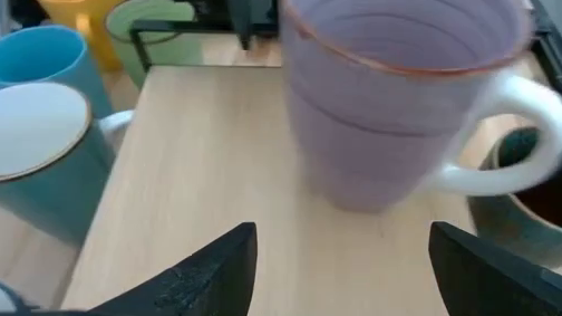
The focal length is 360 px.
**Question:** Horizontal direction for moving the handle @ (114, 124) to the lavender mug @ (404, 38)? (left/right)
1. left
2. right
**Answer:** 2. right

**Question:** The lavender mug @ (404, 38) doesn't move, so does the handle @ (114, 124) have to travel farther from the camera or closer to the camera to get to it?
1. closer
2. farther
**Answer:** 1. closer

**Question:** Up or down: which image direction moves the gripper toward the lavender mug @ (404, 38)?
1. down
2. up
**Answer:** 2. up

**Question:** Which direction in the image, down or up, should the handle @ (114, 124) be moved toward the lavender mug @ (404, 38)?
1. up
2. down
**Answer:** 1. up

